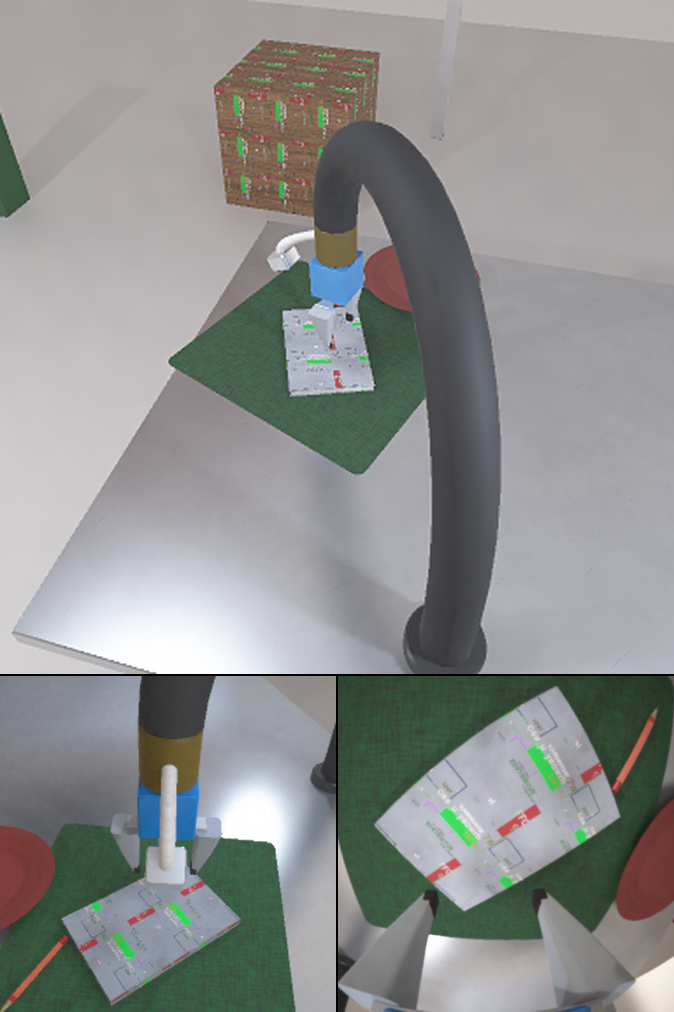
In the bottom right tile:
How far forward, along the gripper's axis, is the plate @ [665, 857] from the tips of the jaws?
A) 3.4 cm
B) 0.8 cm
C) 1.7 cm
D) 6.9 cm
D) 6.9 cm
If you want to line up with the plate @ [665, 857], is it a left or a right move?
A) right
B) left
A) right
